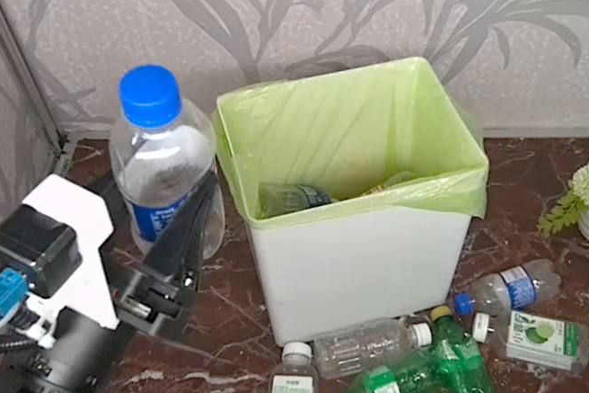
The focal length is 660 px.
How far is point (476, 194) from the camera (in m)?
0.782
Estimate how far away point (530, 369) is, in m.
0.943
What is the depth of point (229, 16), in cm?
109.3
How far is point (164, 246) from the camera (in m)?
0.375
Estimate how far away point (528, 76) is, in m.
1.199
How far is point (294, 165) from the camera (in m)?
0.979
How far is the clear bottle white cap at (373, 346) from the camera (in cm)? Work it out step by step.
Opposite edges: (315, 363), (431, 330)
Physical span ~ 16.9 cm
Span in pixels = sqrt((431 - 315)**2 + (363 - 330)**2) = 121 px
Distance from the camera = focal length * physical span / span in pixels = 660 * 16.9 / 121 = 92.2 cm
